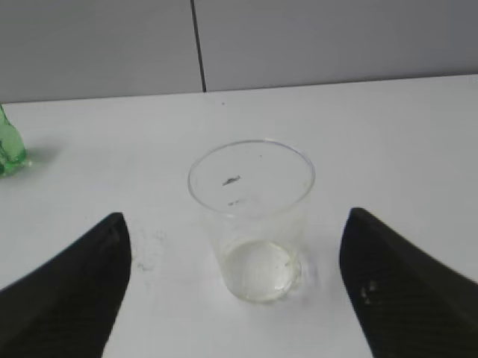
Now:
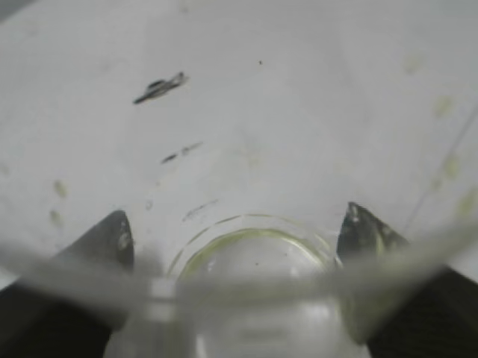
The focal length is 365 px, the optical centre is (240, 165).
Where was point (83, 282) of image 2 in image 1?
on the gripper
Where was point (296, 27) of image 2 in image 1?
[279, 135]
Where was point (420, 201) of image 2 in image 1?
[327, 223]
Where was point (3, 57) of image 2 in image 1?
[120, 153]
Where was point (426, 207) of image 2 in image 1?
[329, 226]
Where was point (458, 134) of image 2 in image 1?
[351, 194]
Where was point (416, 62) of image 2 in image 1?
[340, 156]
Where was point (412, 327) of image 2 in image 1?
on the gripper
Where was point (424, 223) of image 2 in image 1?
[326, 232]
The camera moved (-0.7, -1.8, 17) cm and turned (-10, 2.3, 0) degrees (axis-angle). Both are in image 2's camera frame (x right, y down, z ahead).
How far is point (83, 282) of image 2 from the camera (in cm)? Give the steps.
Match in image 1: it moves with the camera, so can't triangulate
Depth by eye ≈ 8.5 cm
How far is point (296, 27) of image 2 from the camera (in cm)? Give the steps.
Match in image 1: (279, 135)
Lens distortion: small
With the camera's turn undone = (279, 135) rotated by (10, -2.3, 0) degrees = (265, 69)
Shift in y = 69 - 27 = 42 px
Pixels from centre = 69 - 165 = -96 px
Depth = (focal length × move down - pixels from centre × move ahead) / shift = (365 × (-1.8) - (-96) × 17) / 42 = (-657 - (-1632)) / 42 = 975 / 42 = 23.2 cm
